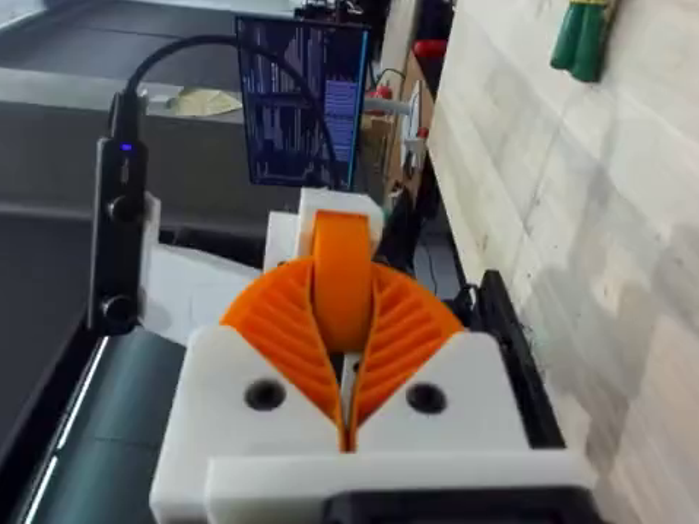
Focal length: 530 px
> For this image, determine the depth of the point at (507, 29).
49.2 centimetres.
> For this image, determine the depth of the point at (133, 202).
30.1 centimetres.
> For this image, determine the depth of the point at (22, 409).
177.8 centimetres.
